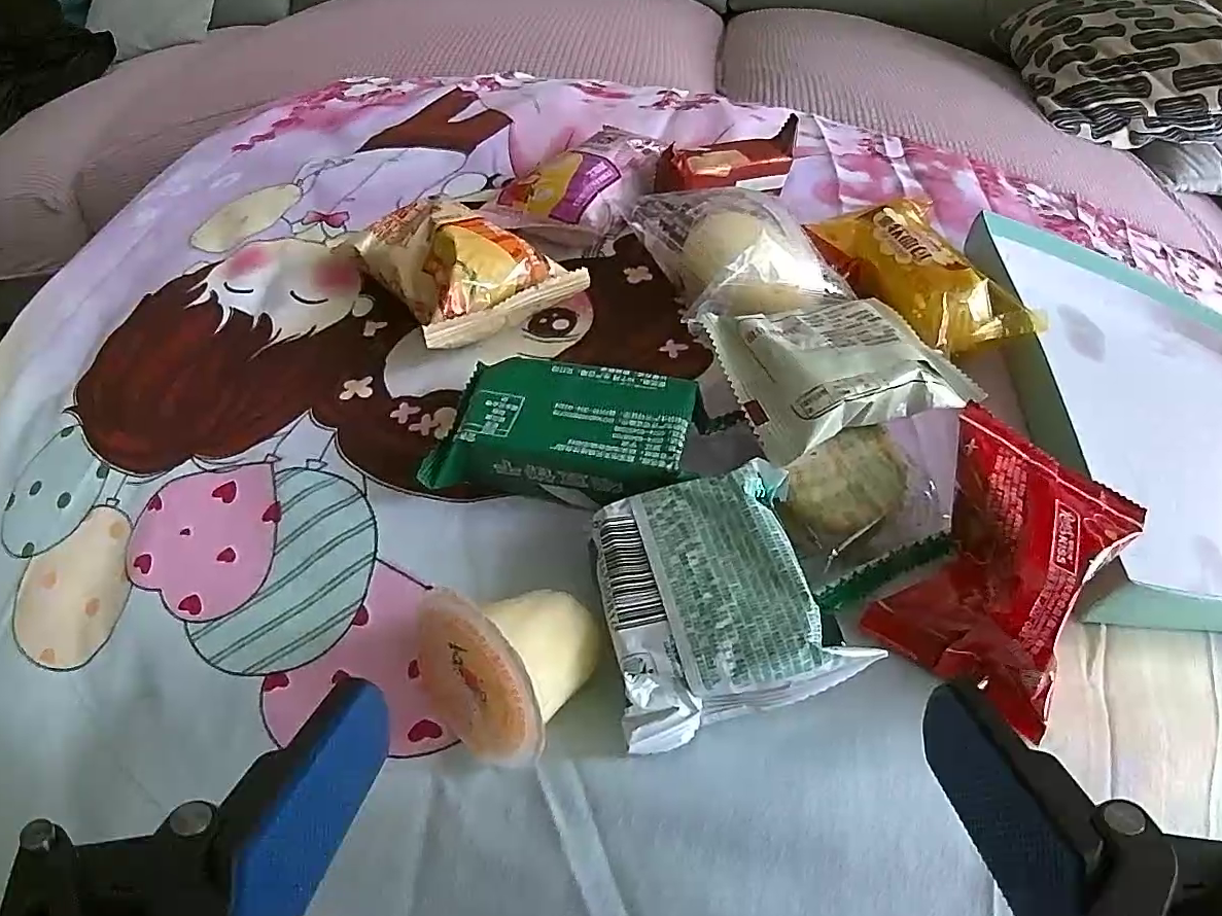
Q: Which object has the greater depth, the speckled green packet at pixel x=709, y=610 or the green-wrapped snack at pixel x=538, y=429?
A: The green-wrapped snack, I'd say.
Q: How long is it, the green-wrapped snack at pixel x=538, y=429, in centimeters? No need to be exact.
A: Maybe 7 cm.
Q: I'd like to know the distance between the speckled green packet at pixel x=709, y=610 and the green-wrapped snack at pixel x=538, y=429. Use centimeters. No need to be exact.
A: 7 cm
